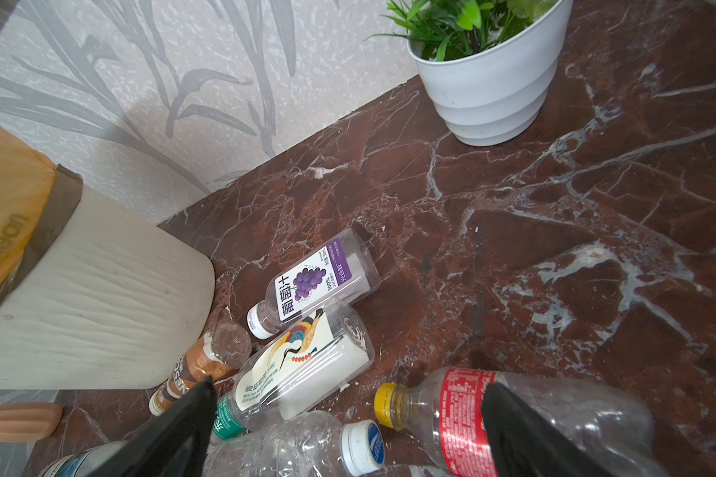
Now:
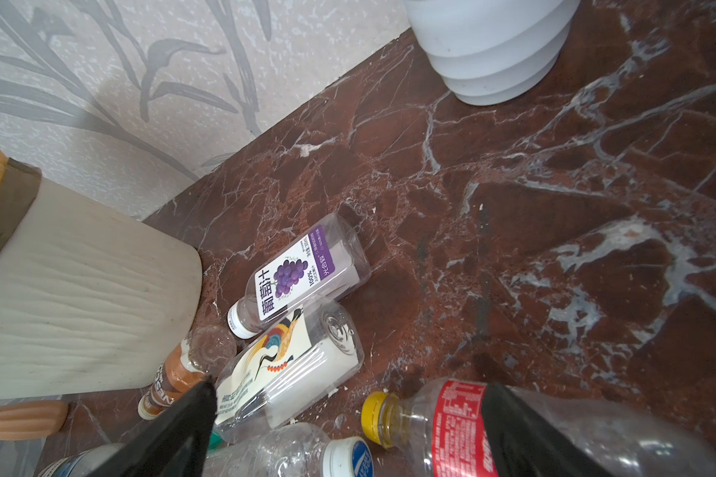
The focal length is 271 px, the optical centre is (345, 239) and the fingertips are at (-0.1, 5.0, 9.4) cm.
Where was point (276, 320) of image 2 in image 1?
[296, 320]
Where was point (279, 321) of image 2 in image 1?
[300, 320]
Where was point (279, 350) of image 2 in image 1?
[303, 343]
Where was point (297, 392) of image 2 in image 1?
[310, 387]
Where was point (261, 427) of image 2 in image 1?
[278, 417]
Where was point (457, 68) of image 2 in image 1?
[459, 116]
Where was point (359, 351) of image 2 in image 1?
[370, 350]
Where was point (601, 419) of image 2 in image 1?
[570, 392]
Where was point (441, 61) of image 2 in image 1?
[446, 109]
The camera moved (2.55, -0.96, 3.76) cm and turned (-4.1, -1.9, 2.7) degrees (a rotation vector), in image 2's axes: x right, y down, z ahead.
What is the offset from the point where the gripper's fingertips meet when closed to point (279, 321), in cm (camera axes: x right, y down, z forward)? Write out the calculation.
In image 1: (300, 320)
Lens distortion: small
Without the rotation = (300, 320) rotated by (4.1, 1.9, -2.7) degrees = (313, 301)
Parallax in x = 313 - 279 = 34 px
Pixels from centre = 313 - 345 = -32 px
Depth = (focal length * move right - pixels from centre * move ahead) / parallax = (271 * 2.55 - (-32) * 3.76) / 34 = (691.05 - (-120.32)) / 34 = 811.37 / 34 = 23.9 cm
Right of the camera ~ -5.8 cm
Down from the camera ~ 6.7 cm
Offset = (right, down, depth) - fingertips = (-5.8, 6.7, 23.9) - (-0.1, 5.0, 9.4) = (-5.7, 1.7, 14.5) cm
Between the fingers? no
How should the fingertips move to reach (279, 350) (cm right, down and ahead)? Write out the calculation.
In image 1: (303, 343)
Lens distortion: small
Without the rotation = (303, 343) rotated by (4.1, 1.9, -2.7) degrees = (317, 323)
Parallax in x = 317 - 279 = 38 px
Pixels from centre = 317 - 345 = -28 px
Depth = (focal length * move right - pixels from centre * move ahead) / parallax = (271 * 2.55 - (-28) * 3.76) / 38 = (691.05 - (-105.28)) / 38 = 796.33 / 38 = 21.0 cm
Right of the camera ~ -5.0 cm
Down from the camera ~ 8.0 cm
Offset = (right, down, depth) - fingertips = (-5.0, 8.0, 21.0) - (-0.1, 5.0, 9.4) = (-4.9, 3.0, 11.6) cm
Between the fingers? no
